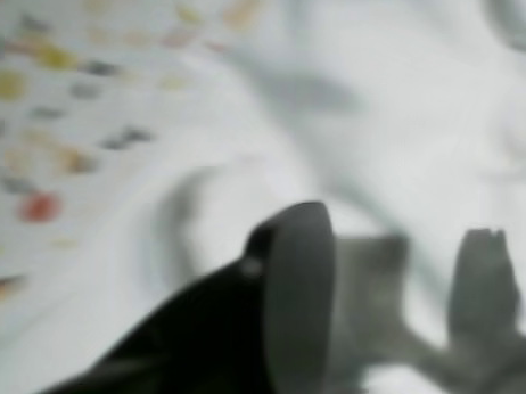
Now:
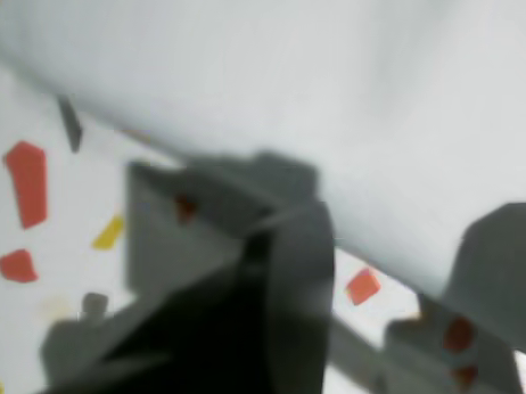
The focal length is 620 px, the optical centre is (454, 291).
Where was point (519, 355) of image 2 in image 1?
out of view
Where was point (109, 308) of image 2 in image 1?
out of view
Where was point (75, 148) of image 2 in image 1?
hidden
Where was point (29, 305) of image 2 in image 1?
out of view
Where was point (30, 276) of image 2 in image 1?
out of view
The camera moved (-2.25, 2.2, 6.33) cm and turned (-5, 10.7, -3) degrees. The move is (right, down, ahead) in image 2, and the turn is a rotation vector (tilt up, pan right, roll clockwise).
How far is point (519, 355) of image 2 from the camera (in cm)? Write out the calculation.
Match in image 1: out of view, so can't triangulate
Depth ≈ 15.0 cm
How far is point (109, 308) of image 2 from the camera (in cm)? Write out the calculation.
Match in image 1: out of view, so can't triangulate
Depth ≈ 14.8 cm
